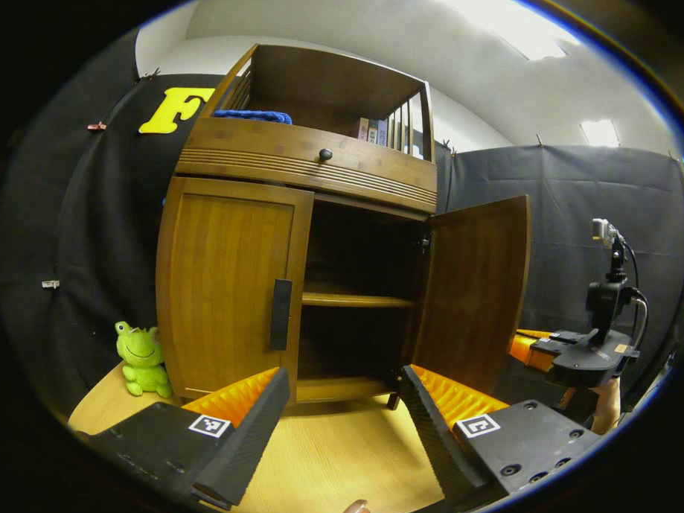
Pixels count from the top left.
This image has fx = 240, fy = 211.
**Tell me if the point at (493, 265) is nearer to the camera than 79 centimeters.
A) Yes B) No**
A)

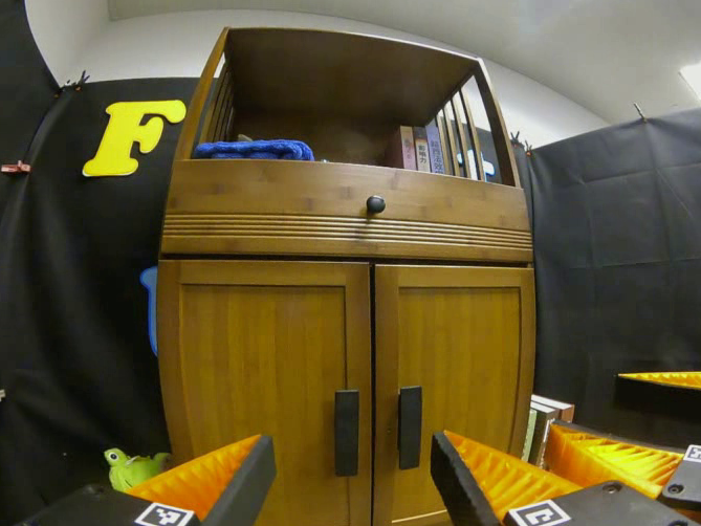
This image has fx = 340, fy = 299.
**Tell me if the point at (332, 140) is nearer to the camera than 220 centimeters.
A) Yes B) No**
A)

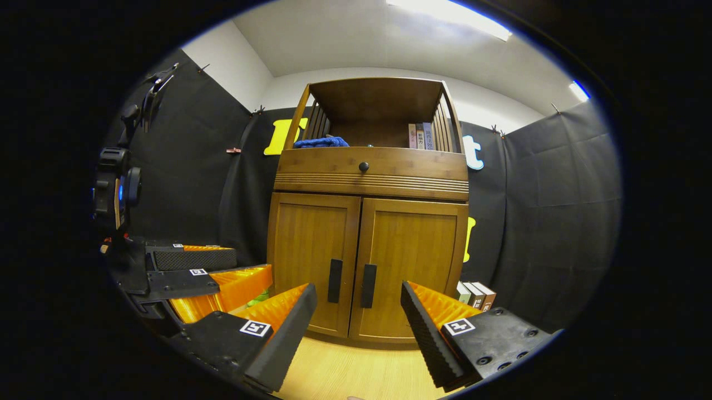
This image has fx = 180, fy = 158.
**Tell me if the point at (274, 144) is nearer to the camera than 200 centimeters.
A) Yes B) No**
A)

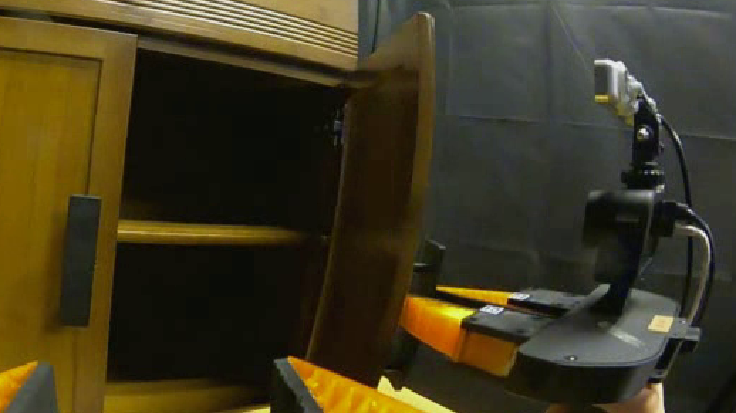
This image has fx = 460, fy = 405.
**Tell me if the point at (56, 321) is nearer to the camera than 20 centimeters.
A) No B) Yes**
A)

